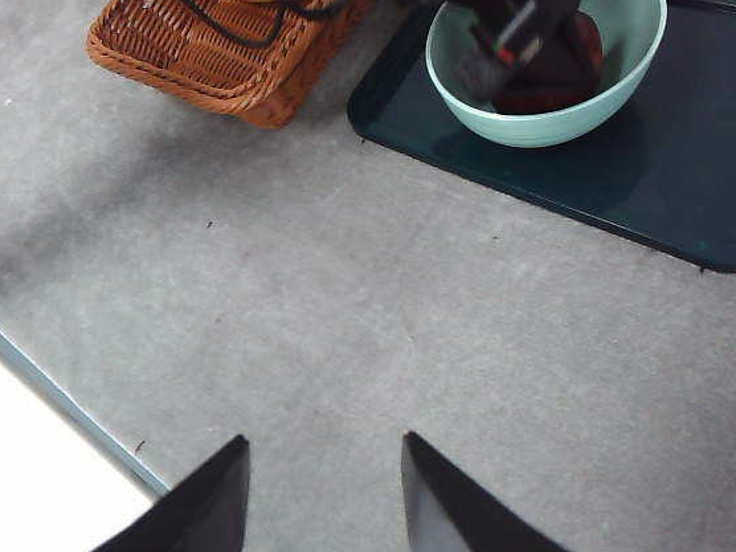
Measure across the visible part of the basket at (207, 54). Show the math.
Real size ~ 17.4 cm
Edge pixels: (94, 61), (328, 61)
Size in pixels = 328 - 94 = 234 px
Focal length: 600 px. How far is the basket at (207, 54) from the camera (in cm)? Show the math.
Distance = focal length * real size / size in pixels = 600 * 17.4 / 234 = 44.6 cm
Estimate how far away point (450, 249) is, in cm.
35.2
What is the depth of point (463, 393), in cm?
31.7
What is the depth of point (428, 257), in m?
0.35
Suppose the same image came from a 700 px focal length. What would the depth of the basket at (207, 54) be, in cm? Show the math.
Distance = focal length * real size / size in pixels = 700 * 17.4 / 234 = 52.1 cm
